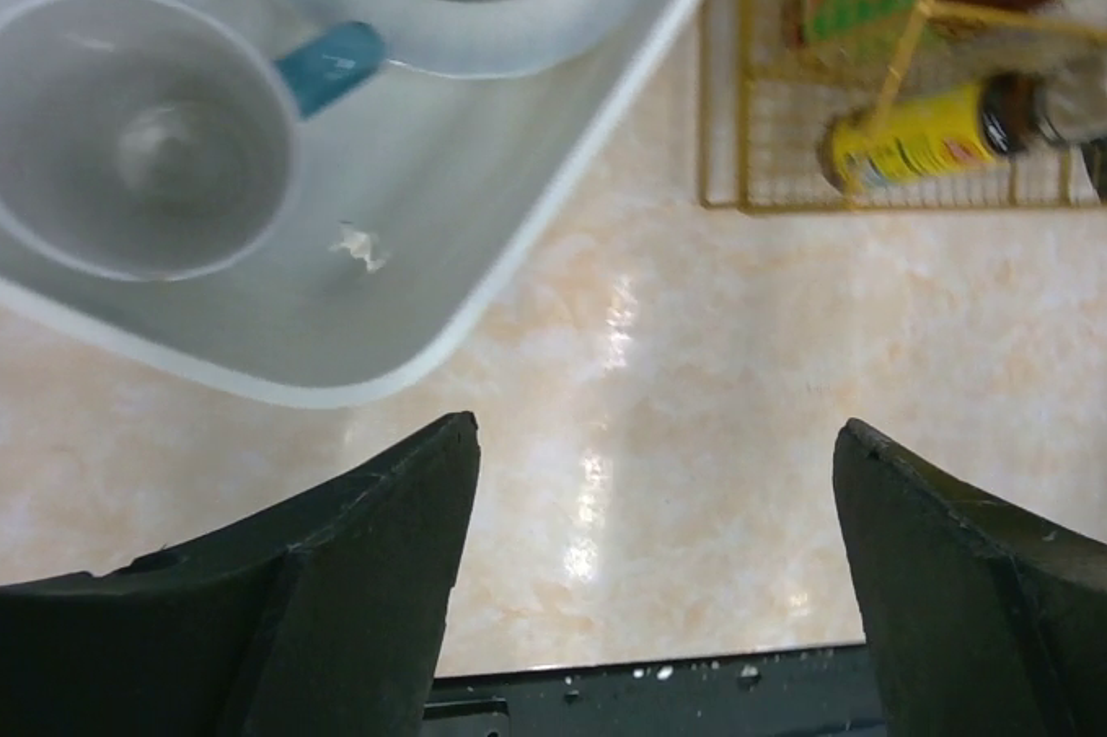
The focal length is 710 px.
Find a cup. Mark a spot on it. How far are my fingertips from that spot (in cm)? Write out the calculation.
Where the fingertips would meet: at (648, 437), depth ≈ 14.9 cm
Cup: at (126, 113), depth ≈ 27.1 cm
Forward = object depth - fingertip depth = 27.1 - 14.9 = 12.2 cm
Right of the fingertips ≈ -20.4 cm
Down from the fingertips ≈ -11.0 cm
Total distance = √(forward² + right² + down²) = √(12.2² + (-20.4)² + (-11.0)²) = 26.2 cm
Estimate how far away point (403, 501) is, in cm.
10.6
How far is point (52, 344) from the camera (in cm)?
28.0
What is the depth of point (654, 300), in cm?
39.1
